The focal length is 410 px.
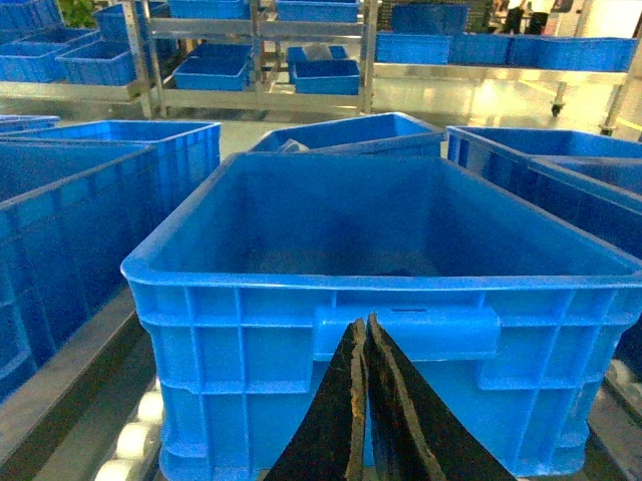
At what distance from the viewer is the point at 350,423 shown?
0.231 ft

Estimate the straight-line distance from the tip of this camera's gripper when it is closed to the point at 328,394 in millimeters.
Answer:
27

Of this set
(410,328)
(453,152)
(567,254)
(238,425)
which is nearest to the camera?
(410,328)

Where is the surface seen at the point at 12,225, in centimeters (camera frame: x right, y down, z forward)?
(-27.2, -2.0, 34.5)

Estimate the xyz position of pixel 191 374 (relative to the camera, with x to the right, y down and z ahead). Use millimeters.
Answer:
(-86, 77, 249)

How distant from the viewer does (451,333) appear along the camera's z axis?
0.226 metres

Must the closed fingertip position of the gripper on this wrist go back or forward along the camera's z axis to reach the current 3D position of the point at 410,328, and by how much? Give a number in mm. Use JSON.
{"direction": "forward", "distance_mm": 123}

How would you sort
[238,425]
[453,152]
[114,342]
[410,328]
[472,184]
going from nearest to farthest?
1. [410,328]
2. [238,425]
3. [114,342]
4. [472,184]
5. [453,152]

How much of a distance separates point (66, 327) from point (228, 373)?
0.272 meters

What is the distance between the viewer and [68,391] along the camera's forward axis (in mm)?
351

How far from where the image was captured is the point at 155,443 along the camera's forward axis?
13.16 inches

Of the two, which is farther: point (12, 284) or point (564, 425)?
point (12, 284)

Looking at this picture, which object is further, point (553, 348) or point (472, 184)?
point (472, 184)

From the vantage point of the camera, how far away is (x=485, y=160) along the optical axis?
2.674 feet

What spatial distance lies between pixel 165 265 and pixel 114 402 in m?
0.201

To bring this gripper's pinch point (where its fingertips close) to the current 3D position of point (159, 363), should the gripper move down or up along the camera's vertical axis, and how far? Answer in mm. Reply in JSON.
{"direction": "down", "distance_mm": 47}

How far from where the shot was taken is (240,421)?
26.7cm

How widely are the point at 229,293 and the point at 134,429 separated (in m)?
0.200

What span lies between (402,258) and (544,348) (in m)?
0.401

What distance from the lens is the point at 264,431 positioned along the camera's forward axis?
274mm

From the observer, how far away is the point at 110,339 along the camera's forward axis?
416 mm

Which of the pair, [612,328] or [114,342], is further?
[114,342]

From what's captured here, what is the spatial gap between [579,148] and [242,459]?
1.101m

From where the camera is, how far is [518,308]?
24.0 cm

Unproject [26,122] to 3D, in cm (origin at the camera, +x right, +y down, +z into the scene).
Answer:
(-75.6, -31.7, 100.3)

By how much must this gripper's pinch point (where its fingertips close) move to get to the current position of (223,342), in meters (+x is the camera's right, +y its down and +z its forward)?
(-0.072, 0.032, 0.139)

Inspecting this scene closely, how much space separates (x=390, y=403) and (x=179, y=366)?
0.664ft
